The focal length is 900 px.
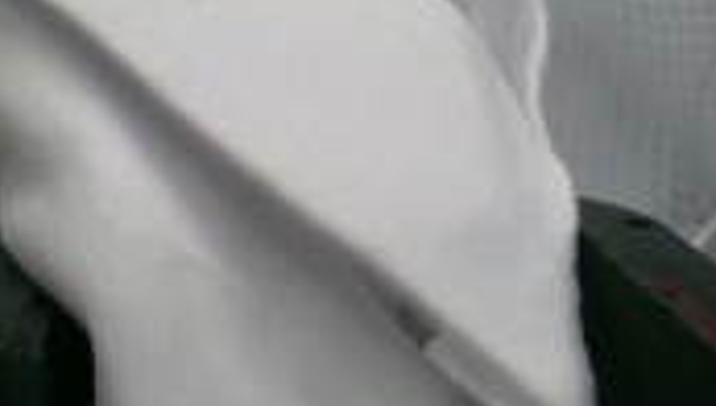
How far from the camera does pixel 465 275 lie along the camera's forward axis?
82 mm

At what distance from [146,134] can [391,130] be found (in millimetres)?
22

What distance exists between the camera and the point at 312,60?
0.08 meters

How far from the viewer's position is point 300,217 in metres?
0.08

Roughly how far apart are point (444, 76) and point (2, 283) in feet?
0.15

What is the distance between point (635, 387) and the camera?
85mm

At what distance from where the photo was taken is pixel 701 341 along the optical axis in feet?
0.25

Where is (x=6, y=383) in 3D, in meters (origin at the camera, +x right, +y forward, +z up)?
(-0.029, 0.072, -0.015)

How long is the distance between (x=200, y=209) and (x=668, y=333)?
0.137 feet

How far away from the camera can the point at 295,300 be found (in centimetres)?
8.1

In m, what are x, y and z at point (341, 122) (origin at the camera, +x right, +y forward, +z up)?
(-0.002, 0.080, 0.007)

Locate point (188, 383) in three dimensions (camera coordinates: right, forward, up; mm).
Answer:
(-15, 79, -16)

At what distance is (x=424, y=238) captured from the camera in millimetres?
80

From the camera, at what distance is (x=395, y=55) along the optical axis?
8.4cm

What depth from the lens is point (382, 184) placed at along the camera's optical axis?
0.263 feet
